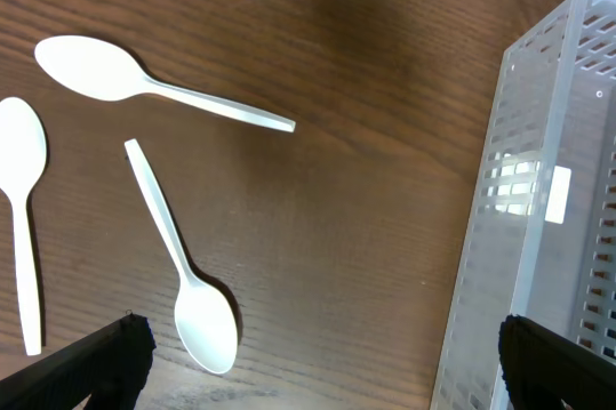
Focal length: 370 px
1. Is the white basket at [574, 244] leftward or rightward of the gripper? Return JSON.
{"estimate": "right"}
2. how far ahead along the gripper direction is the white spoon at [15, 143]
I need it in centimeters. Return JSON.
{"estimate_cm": 16.6}
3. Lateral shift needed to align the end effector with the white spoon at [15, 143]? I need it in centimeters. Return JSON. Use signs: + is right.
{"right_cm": -20.3}
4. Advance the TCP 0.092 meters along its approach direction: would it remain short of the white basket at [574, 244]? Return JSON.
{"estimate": true}
